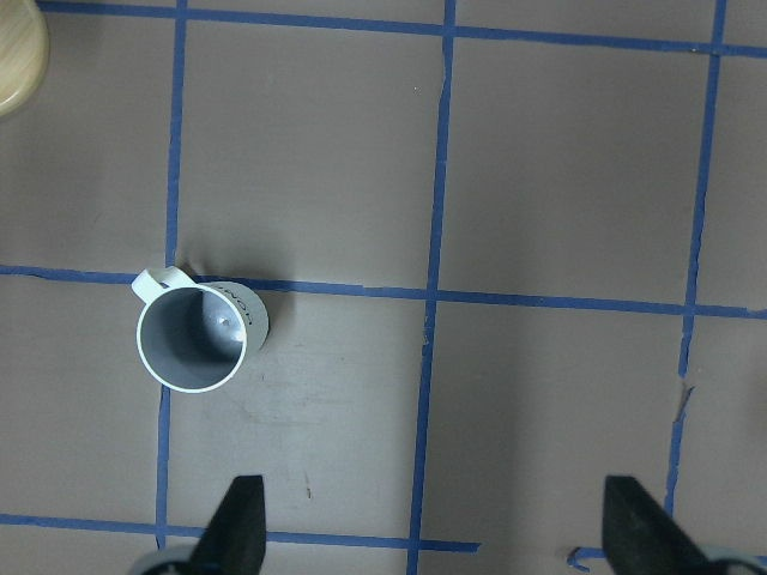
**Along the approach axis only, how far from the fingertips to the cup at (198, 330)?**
0.358 metres along the approach axis.

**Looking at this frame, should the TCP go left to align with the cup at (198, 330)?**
yes

